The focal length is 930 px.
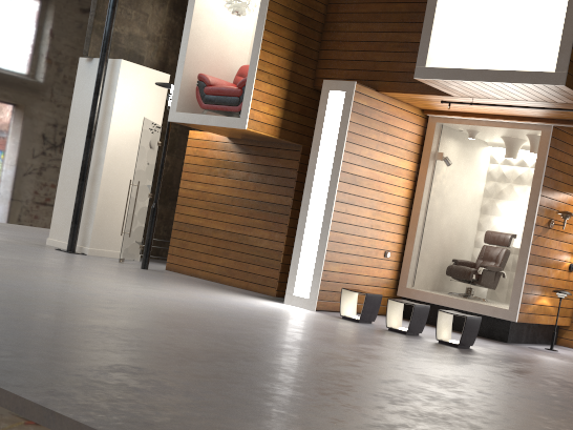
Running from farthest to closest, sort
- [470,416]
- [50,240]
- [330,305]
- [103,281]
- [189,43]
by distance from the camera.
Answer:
[50,240]
[189,43]
[330,305]
[103,281]
[470,416]

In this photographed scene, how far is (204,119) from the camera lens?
13.2 metres

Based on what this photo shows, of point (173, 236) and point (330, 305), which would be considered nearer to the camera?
point (330, 305)

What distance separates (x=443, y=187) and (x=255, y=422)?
9358 millimetres

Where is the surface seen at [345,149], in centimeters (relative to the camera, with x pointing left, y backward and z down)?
(-79, -1238, -86)

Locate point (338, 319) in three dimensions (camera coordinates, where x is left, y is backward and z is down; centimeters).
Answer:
(-66, -1179, 132)

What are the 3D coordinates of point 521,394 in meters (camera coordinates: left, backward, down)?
(-1.99, -7.70, 1.53)

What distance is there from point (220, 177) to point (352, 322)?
3.96 metres

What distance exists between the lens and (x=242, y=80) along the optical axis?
42.7ft

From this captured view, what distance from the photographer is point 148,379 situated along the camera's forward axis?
18.8 ft

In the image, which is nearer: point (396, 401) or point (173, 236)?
point (396, 401)

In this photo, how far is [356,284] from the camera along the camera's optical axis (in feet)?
42.5

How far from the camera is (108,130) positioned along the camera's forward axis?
50.8 ft

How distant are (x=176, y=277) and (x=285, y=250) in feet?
5.84

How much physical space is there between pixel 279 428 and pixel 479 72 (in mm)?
6670

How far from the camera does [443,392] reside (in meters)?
7.11

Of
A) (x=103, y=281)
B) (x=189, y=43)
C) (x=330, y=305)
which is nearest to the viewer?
(x=103, y=281)

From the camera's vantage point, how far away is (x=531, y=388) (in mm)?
8217

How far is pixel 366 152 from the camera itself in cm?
1271

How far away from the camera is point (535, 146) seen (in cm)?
1289

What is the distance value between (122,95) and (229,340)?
8332mm

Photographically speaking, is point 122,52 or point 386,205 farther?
point 122,52

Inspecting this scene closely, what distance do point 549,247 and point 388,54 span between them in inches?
136
